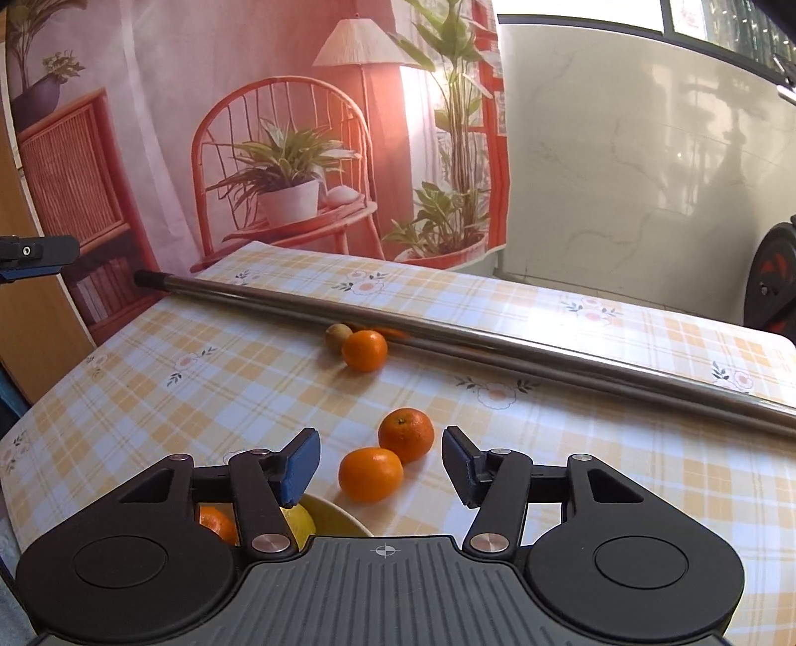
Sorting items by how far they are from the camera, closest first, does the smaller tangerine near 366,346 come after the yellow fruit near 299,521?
Yes.
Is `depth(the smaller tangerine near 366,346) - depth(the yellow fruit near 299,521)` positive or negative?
Positive.
